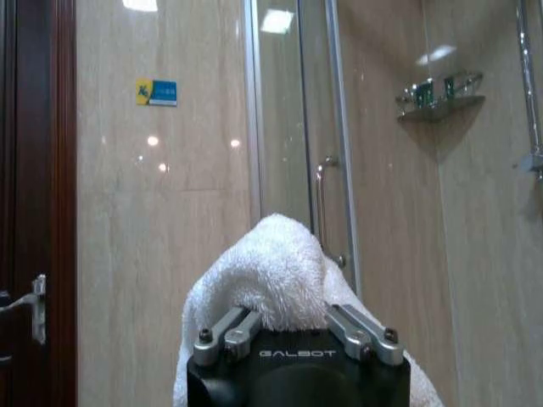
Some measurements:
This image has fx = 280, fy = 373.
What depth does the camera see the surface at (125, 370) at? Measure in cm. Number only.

76.4

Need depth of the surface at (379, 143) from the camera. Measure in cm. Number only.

111.1

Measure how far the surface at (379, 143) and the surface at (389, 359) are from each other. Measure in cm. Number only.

108.4

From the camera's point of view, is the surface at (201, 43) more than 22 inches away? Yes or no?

yes

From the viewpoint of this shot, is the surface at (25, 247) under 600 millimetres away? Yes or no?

no

